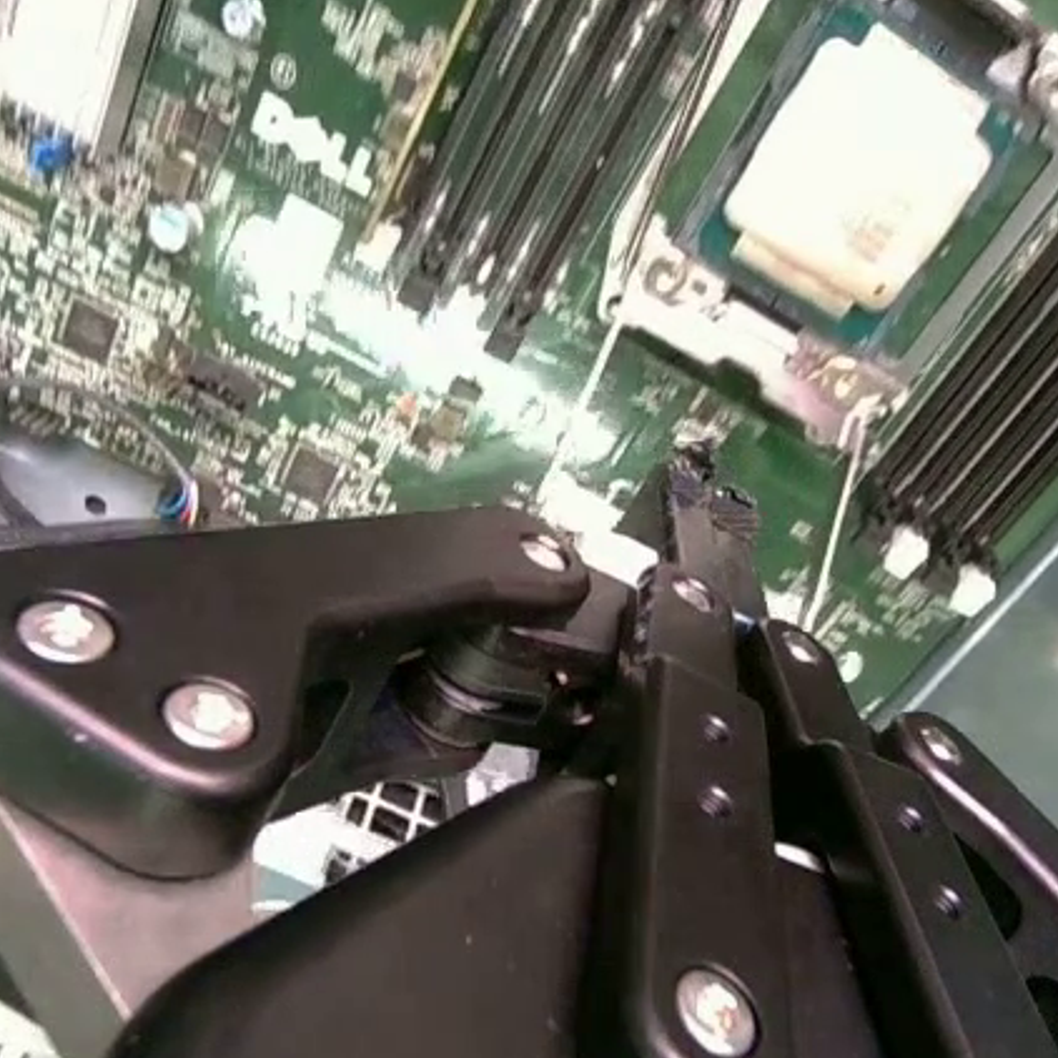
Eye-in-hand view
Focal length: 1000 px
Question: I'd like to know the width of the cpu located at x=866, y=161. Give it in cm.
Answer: Just about 4cm.

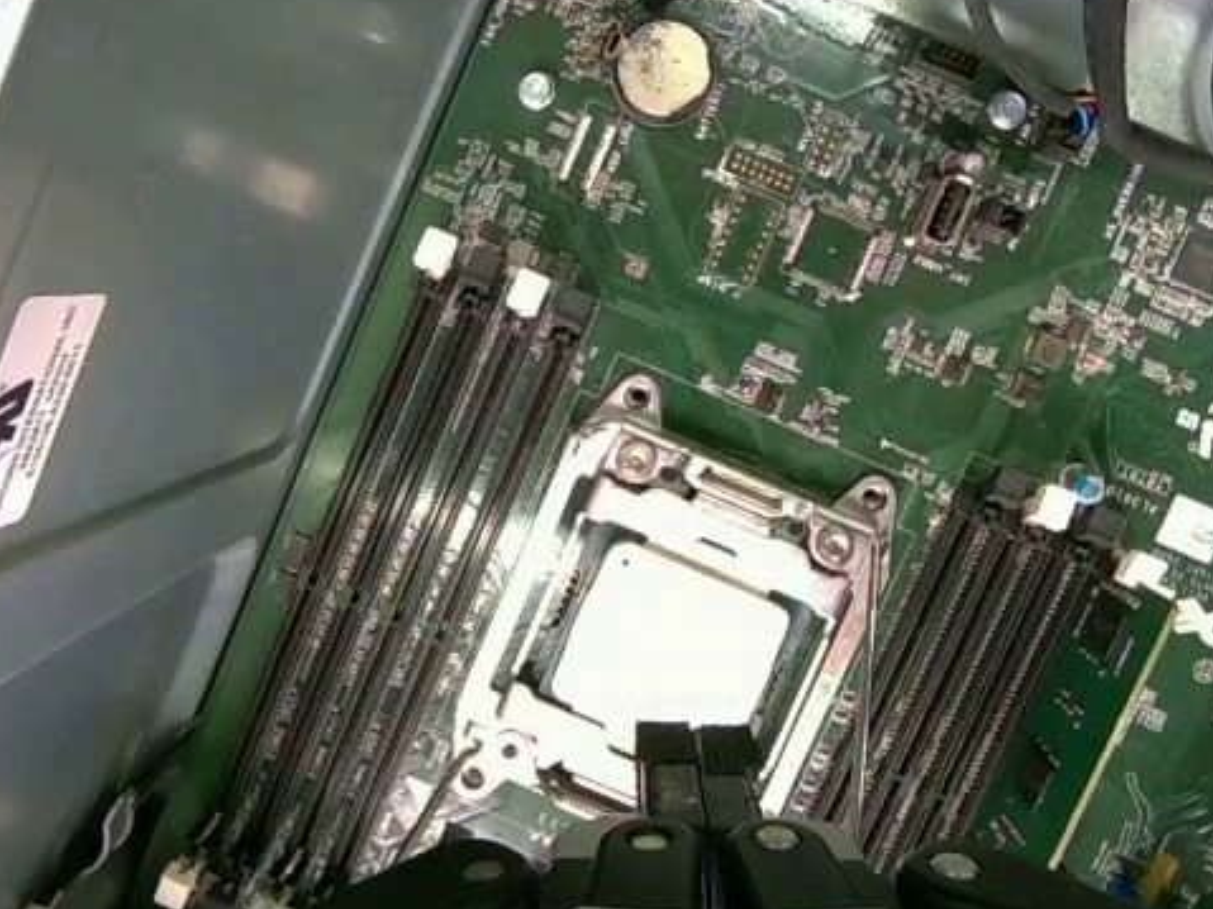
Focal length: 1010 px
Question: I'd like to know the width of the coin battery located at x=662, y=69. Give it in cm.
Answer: Just about 2cm.

